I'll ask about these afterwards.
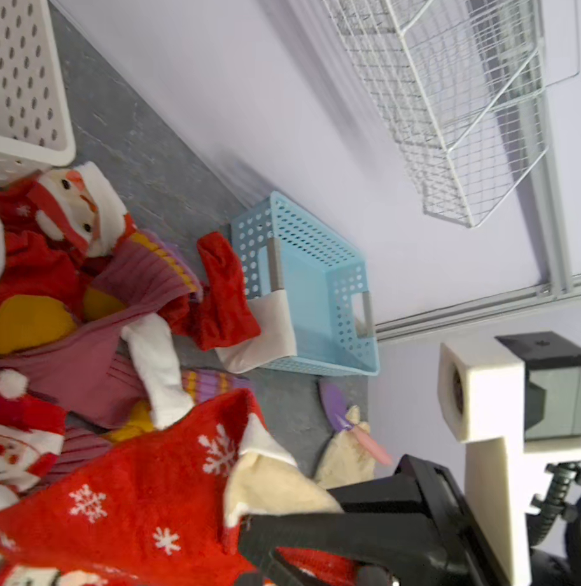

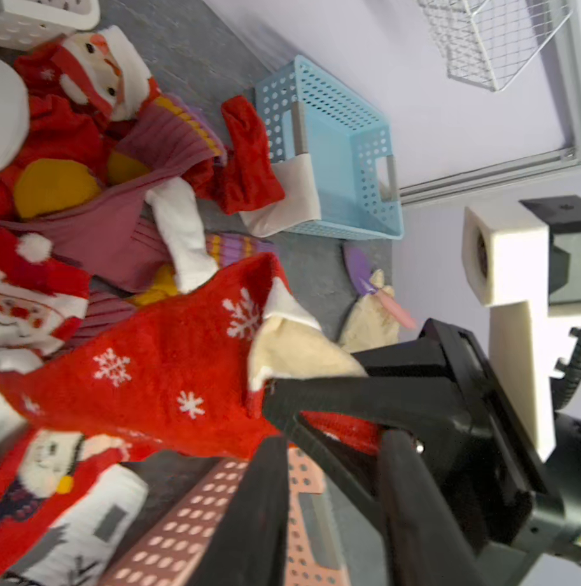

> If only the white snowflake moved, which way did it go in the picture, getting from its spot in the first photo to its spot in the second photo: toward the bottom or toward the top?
toward the top
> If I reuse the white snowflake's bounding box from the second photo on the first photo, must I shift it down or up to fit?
down
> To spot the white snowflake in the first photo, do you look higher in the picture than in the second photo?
no
